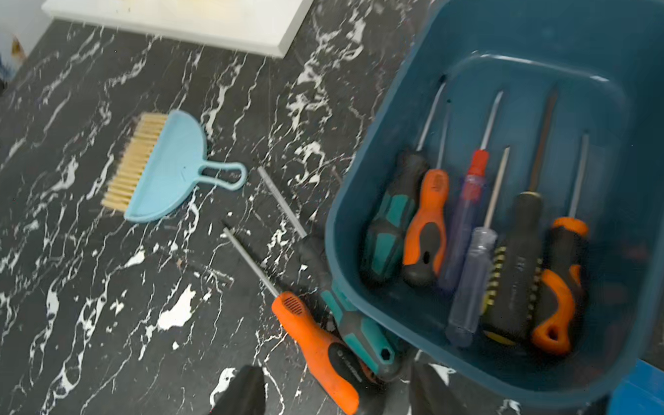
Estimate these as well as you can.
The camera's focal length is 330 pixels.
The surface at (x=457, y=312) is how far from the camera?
The surface at (x=457, y=312) lies at roughly 22.2cm from the camera.
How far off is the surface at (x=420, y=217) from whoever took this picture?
Seen from the camera, the surface at (x=420, y=217) lies at a depth of 23.0cm.
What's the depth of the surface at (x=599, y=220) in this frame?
Relative to the camera, the surface at (x=599, y=220) sits at a depth of 22.2cm.
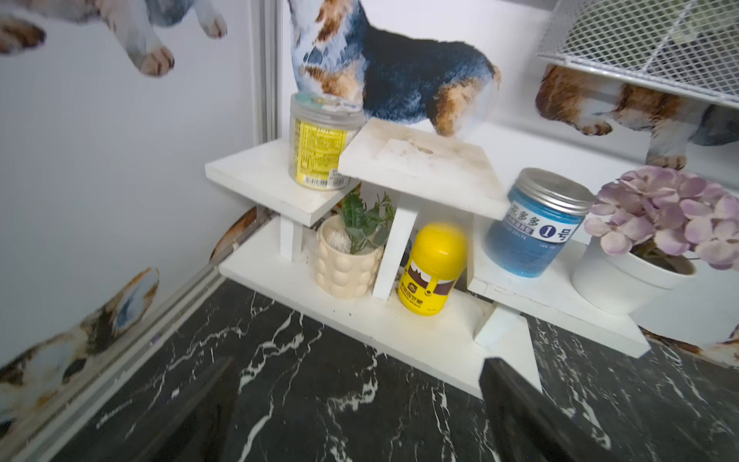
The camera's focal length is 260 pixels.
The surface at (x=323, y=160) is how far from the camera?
The surface at (x=323, y=160) lies at roughly 29.3cm from the camera.
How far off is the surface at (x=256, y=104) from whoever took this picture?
Seen from the camera, the surface at (x=256, y=104) lies at a depth of 45.5cm.
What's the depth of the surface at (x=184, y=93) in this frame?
Relative to the camera, the surface at (x=184, y=93) sits at a depth of 32.9cm.
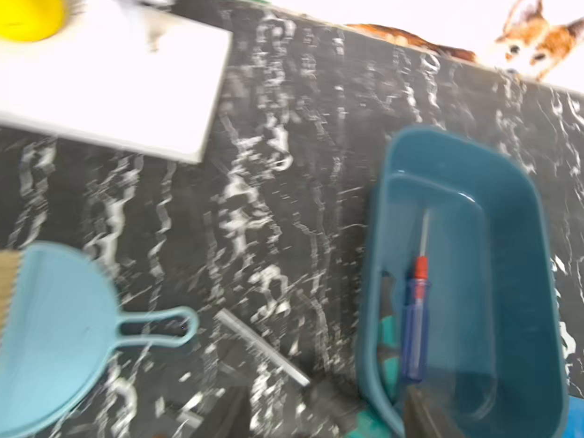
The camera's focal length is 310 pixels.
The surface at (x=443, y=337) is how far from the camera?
The surface at (x=443, y=337) lies at roughly 27.7cm from the camera.
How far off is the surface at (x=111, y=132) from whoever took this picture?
Seen from the camera, the surface at (x=111, y=132) lies at a depth of 29.4cm.
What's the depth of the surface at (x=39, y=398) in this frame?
Relative to the camera, the surface at (x=39, y=398) sits at a depth of 22.4cm.
